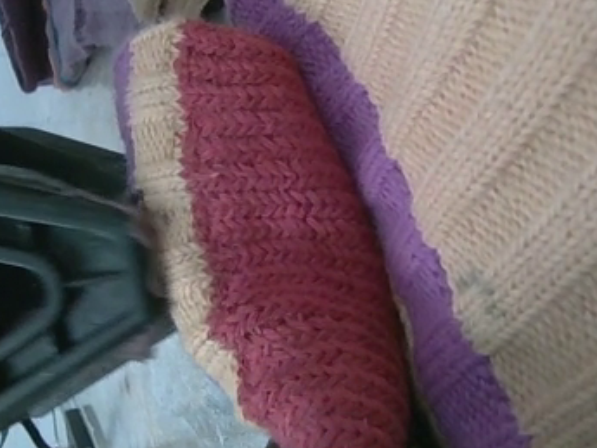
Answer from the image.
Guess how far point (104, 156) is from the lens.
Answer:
About 0.140 m
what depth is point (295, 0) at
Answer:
About 0.100 m
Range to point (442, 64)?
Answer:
About 0.076 m
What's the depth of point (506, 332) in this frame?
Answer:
About 0.070 m
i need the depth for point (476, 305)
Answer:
About 0.072 m
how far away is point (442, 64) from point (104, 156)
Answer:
About 0.086 m
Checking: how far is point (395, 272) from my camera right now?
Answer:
About 0.085 m
